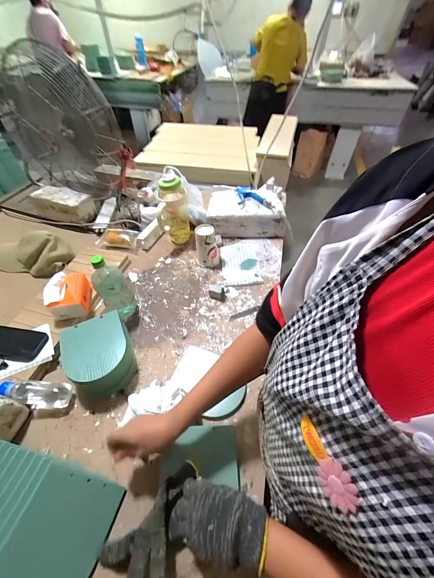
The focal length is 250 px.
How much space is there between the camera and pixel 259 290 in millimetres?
769

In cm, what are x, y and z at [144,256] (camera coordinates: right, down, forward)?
(-28.1, -12.4, 94.9)

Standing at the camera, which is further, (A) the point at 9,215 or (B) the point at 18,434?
(A) the point at 9,215

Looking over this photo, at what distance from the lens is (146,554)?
354mm

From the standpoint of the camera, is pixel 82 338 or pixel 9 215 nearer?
pixel 82 338

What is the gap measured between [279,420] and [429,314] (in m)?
0.205

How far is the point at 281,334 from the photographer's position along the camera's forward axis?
32.3 centimetres

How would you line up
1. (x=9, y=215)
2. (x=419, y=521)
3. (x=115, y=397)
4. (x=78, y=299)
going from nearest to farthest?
(x=419, y=521)
(x=115, y=397)
(x=78, y=299)
(x=9, y=215)

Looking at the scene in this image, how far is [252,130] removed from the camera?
2.338 meters

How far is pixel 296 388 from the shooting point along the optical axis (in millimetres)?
248

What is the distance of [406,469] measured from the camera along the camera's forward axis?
0.564 ft

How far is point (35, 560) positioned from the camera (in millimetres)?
335

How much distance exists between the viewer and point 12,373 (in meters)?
0.591

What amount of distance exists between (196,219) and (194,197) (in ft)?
0.339

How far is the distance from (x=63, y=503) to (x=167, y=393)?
23.4 centimetres

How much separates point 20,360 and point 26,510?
0.364 metres

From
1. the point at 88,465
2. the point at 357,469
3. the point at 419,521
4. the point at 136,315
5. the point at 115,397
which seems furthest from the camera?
the point at 136,315

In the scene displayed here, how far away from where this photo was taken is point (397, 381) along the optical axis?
0.616 ft

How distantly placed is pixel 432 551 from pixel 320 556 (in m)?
0.217

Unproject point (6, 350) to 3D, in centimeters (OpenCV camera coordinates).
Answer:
(-54.6, 16.0, 62.2)

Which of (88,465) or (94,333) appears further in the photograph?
(94,333)

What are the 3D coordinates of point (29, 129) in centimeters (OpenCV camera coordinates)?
(-79.1, -66.9, 105.2)

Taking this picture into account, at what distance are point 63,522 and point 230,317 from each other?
53.2 centimetres
